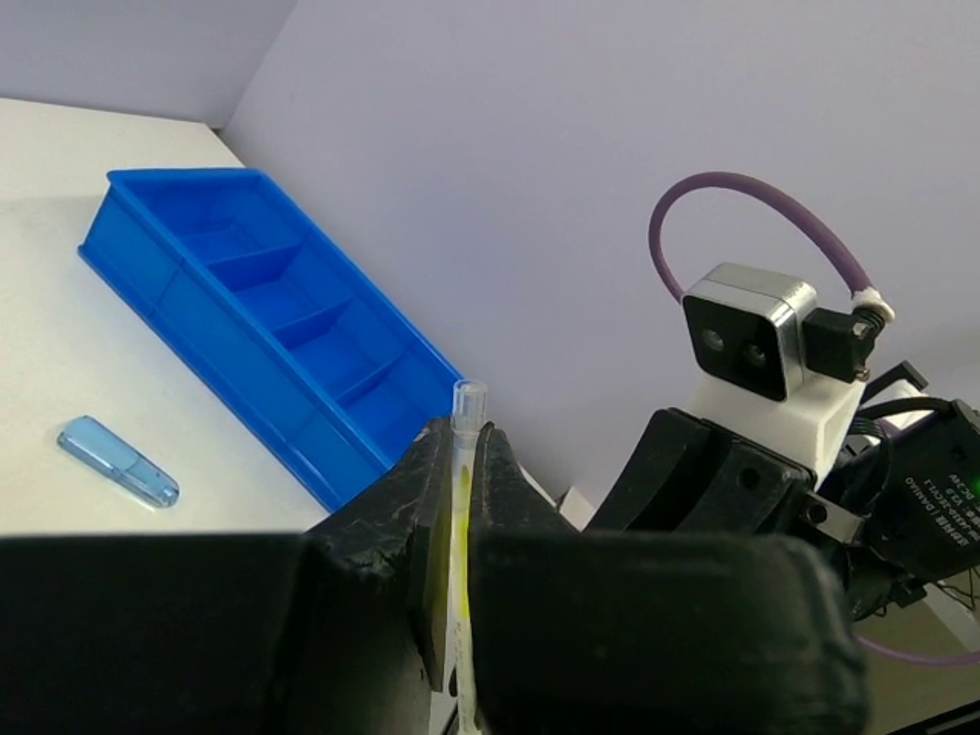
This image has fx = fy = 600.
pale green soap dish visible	No
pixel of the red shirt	Not in frame
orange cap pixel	Not in frame
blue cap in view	Yes
